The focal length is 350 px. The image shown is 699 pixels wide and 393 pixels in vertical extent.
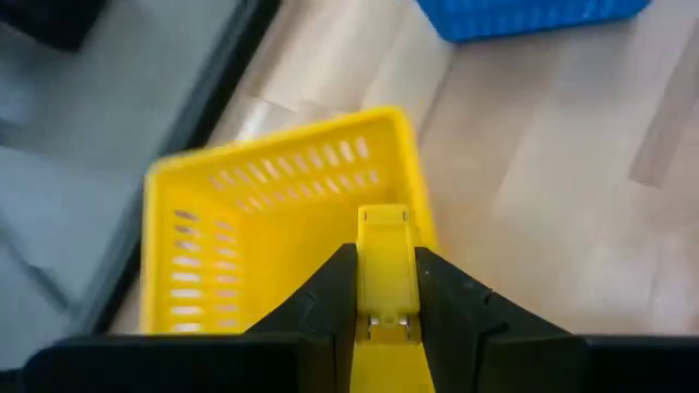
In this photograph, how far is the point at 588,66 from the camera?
165 millimetres

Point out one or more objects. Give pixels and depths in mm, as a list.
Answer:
- yellow stapler [384,277]: 92 mm
- yellow basket [252,234]: 201 mm

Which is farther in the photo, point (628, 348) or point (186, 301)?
point (186, 301)

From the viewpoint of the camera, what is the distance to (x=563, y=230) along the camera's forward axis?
15.3 centimetres

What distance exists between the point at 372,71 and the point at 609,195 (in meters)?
0.136

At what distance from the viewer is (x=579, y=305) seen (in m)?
0.144

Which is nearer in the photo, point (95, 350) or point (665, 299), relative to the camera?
point (95, 350)

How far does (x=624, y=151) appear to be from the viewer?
0.497 feet

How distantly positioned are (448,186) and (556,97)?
0.065 meters

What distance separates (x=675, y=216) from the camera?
140mm

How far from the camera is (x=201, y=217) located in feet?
0.580

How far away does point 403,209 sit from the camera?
0.105 meters

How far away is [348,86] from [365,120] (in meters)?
0.083

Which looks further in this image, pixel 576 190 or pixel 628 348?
pixel 576 190

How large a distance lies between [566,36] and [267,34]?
0.610 ft

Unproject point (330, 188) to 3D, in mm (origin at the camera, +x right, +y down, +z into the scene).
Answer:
(-11, -6, 180)

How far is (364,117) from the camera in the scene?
137 mm

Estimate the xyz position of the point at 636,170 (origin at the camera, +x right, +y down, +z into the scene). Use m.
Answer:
(0.120, -0.013, 0.148)
